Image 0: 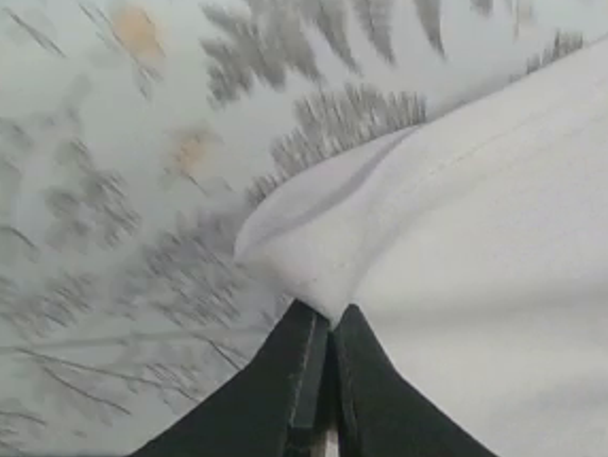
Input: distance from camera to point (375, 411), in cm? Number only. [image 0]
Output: 9.4
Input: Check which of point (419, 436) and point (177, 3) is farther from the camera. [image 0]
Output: point (177, 3)
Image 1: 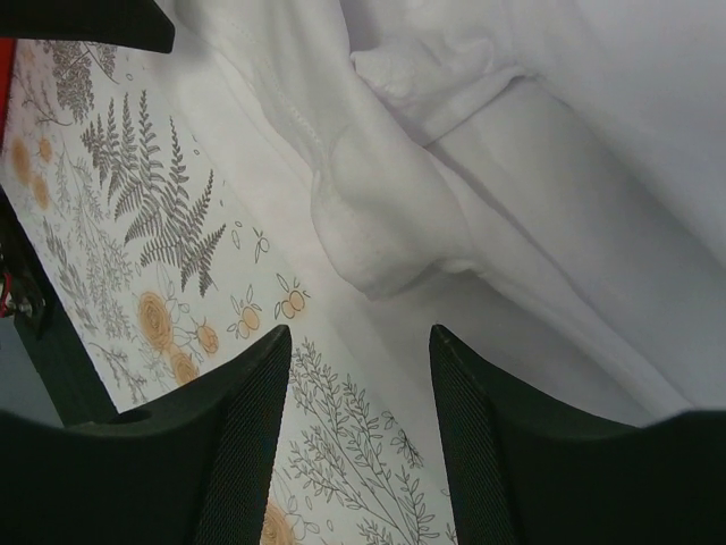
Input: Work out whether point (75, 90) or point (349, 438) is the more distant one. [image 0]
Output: point (75, 90)
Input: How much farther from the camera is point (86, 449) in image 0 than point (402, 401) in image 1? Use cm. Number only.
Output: 10.4
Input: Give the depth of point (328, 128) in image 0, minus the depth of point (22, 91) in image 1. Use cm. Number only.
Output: -5.5
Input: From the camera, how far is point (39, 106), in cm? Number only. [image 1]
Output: 33.1
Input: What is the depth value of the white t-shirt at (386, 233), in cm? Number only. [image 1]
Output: 13.5
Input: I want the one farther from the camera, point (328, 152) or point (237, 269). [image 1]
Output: point (237, 269)
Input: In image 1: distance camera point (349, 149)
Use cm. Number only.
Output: 13.0
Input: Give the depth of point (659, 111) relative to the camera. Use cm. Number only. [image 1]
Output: 11.4
